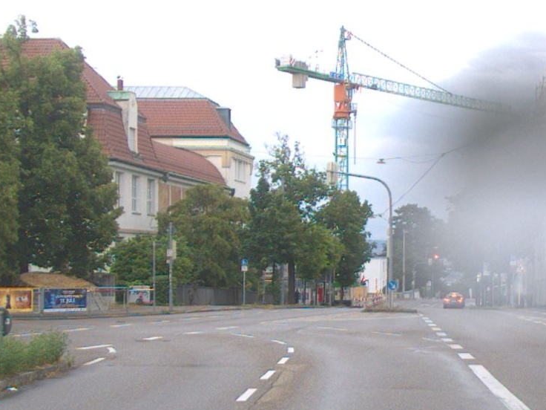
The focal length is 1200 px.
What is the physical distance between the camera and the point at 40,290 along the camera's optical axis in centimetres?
4765

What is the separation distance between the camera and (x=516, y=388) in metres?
15.9

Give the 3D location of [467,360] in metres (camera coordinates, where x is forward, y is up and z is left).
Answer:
(20.98, -2.63, -3.44)

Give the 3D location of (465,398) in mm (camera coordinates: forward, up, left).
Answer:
(14642, -2286, -2377)

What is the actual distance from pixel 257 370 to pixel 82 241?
44593 mm

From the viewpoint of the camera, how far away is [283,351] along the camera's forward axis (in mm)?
23348

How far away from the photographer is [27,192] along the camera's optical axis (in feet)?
197

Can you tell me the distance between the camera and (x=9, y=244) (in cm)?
5961

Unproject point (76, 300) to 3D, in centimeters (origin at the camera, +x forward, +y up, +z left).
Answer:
(4855, -363, 771)

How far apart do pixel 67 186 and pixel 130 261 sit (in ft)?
33.6

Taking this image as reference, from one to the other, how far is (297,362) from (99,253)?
148 feet

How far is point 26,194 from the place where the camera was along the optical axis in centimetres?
5984

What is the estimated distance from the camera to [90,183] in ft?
202

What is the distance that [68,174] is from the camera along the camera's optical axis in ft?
193

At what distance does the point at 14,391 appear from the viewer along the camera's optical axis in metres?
16.4
